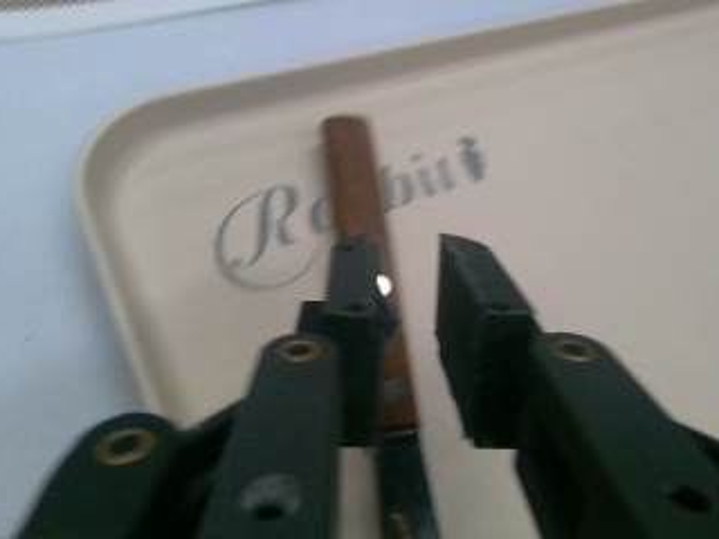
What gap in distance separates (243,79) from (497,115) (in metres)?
0.10

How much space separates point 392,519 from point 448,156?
0.407ft

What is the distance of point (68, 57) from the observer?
16.5cm

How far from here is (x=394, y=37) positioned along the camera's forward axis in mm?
206

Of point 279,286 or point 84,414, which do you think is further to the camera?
point 279,286

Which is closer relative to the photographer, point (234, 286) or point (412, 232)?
point (234, 286)

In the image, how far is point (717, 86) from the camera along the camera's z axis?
0.23 metres

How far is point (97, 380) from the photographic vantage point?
11.8 centimetres

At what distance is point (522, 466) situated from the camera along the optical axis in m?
0.08

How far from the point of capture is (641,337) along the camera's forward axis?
156mm

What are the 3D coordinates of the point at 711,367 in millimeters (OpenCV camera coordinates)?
(114, 32, 157)

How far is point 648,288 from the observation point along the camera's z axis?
6.54 inches

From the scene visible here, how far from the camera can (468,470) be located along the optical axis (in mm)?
127

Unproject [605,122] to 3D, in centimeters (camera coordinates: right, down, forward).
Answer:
(10.2, -6.1, 20.2)

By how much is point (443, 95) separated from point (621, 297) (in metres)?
0.10

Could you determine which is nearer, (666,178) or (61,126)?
(61,126)

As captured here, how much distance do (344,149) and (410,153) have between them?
26mm

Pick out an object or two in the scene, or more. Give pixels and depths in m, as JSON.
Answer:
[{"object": "beige tray", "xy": [612, 169], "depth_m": 0.190}, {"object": "brown wooden handle", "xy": [349, 178], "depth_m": 0.151}]
